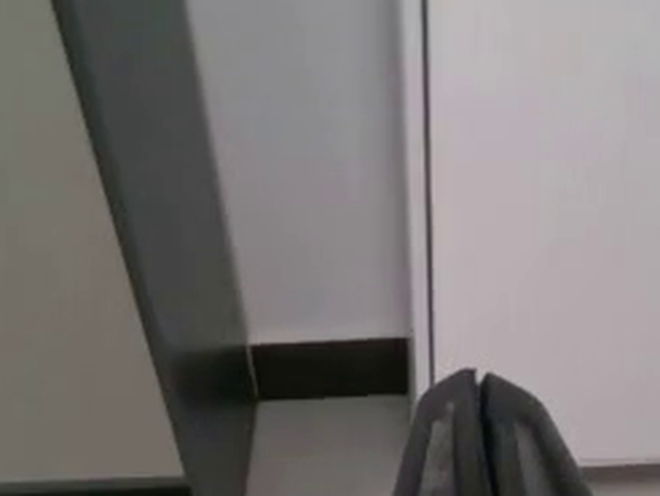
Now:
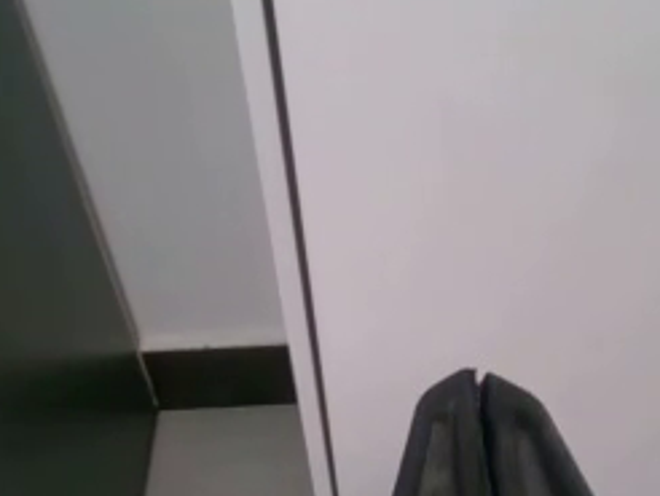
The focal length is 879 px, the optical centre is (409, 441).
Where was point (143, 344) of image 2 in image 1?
[252, 338]
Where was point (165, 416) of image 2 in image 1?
[263, 407]
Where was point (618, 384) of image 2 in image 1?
[645, 290]
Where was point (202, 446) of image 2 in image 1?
[296, 431]
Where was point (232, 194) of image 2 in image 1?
[335, 210]
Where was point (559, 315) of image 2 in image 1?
[601, 229]
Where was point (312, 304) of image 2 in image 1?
[428, 222]
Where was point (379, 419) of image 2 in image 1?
[469, 324]
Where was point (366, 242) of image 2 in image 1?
[470, 170]
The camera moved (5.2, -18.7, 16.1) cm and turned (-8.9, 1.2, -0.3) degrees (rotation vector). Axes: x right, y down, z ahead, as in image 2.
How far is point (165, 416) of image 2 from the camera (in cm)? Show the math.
In image 1: (263, 407)
Lens distortion: small
Without the rotation = (263, 407) rotated by (8.9, -1.2, 0.3) degrees = (242, 267)
Disparity in y = 267 - 416 = -149 px
Pixels from centre = 267 - 441 = -174 px
Depth = (focal length · move down - pixels from centre · move ahead) / disparity = (879 · (-18.7) - (-174) · 16.1) / (-149) = (-16437.3 - (-2801.4)) / (-149) = -13635.9 / (-149) = 91.5 cm
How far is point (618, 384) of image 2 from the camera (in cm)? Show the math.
In image 1: (645, 290)
Lens distortion: small
Without the rotation = (645, 290) rotated by (8.9, -1.2, 0.3) degrees = (636, 147)
Disparity in y = 147 - 384 = -237 px
Pixels from centre = 147 - 441 = -294 px
Depth = (focal length · move down - pixels from centre · move ahead) / disparity = (879 · (-18.7) - (-294) · 16.1) / (-237) = (-16437.3 - (-4733.4)) / (-237) = -11703.9 / (-237) = 49.4 cm
